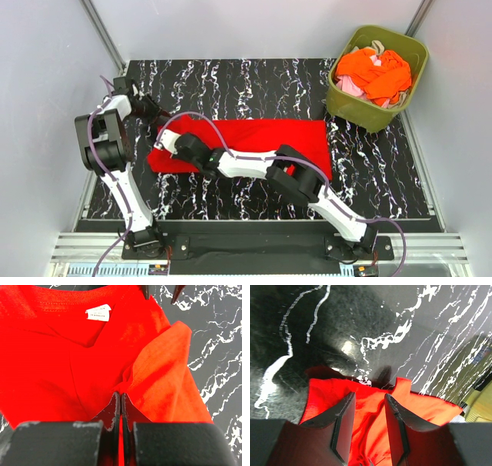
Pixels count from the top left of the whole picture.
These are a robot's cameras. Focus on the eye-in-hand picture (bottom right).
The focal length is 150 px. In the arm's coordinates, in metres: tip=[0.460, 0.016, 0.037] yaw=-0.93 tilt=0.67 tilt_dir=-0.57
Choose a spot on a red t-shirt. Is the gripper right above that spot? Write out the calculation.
Red t-shirt: pixel (427, 405)
Where the gripper would land: (362, 388)
Offset right in the picture ~ 0.165 m
Offset up in the picture ~ -0.135 m
Picture right, in the arm's axes = (cos(yaw), sin(yaw)) = (cos(-0.93), sin(-0.93)) = (0.598, -0.802)
Picture up, in the arm's axes = (-sin(yaw), cos(yaw)) = (0.802, 0.598)
Move = offset right * picture right + offset up * picture up = 0.165 * (0.598, -0.802) + (-0.135) * (0.802, 0.598) = (-0.010, -0.213) m
Goal = tip + move = (0.460, 0.016) + (-0.010, -0.213) = (0.450, -0.197) m
Distance to move = sqrt((-0.010)**2 + (-0.213)**2) = 0.213 m
Lined up (within 0.02 m)? 0.213 >= 0.02, so no
